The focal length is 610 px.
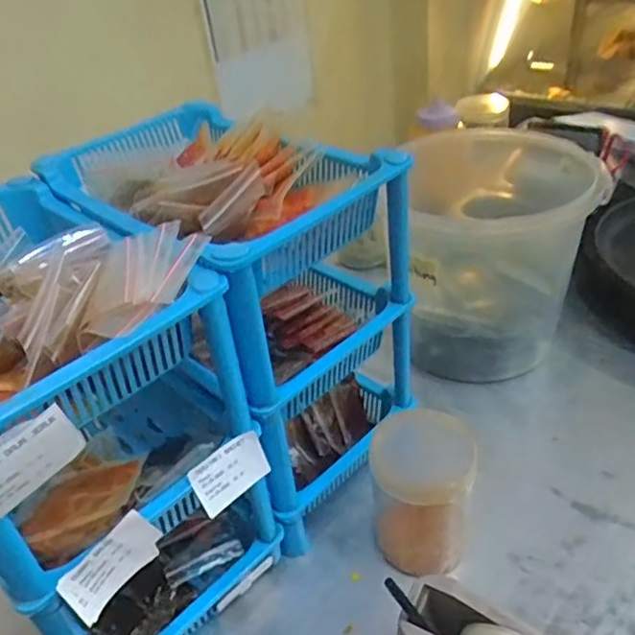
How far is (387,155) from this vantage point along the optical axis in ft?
1.599

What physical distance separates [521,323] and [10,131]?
26.60 inches

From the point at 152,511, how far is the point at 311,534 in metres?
0.226

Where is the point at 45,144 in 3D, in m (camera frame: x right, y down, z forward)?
(-0.362, -0.231, 0.816)

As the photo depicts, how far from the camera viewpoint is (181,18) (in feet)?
2.939

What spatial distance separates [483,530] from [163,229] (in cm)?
41.4

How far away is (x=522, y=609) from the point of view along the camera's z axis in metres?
0.533

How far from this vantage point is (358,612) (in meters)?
0.537

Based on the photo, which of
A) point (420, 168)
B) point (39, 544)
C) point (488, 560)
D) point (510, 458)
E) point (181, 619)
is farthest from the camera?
point (420, 168)

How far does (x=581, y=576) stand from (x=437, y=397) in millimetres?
253

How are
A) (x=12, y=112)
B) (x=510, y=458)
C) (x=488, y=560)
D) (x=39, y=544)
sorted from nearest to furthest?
(x=39, y=544)
(x=488, y=560)
(x=510, y=458)
(x=12, y=112)

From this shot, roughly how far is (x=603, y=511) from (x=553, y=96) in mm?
820

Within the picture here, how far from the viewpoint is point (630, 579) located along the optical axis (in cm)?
53.8

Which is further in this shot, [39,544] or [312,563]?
[312,563]

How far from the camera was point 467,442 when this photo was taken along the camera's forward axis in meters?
0.523

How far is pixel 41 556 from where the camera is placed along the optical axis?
433 millimetres

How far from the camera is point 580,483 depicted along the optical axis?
2.023ft

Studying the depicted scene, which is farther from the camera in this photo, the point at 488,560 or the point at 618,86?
the point at 618,86

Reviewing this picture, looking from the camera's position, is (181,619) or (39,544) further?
(181,619)

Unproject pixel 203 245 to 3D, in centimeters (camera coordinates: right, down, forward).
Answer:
(-7.6, -4.9, 41.1)

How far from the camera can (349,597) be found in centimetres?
54.8

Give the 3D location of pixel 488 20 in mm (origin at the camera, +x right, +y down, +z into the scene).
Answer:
(376, -653, 1347)

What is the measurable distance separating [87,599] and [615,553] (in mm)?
450
